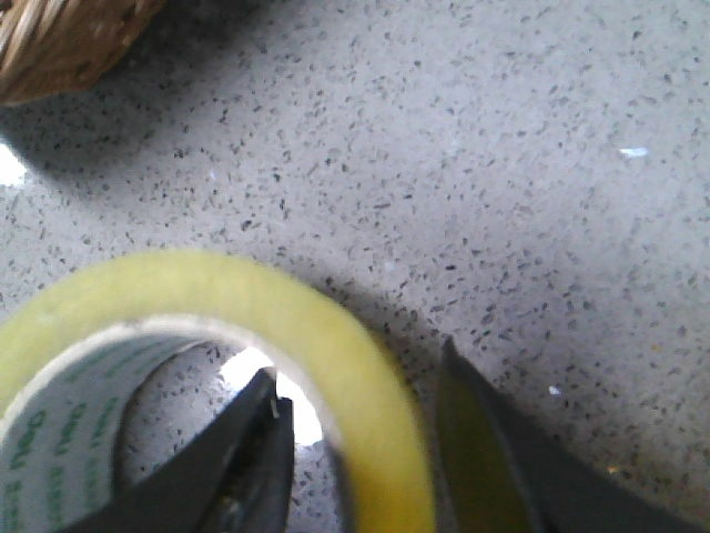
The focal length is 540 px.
shallower of the surface at [672, 180] and the surface at [57, 341]: The surface at [57, 341]
the surface at [666, 117] vs the surface at [492, 418] farther: The surface at [666, 117]
real distance the surface at [492, 418] to the surface at [57, 341]: 9.2 centimeters
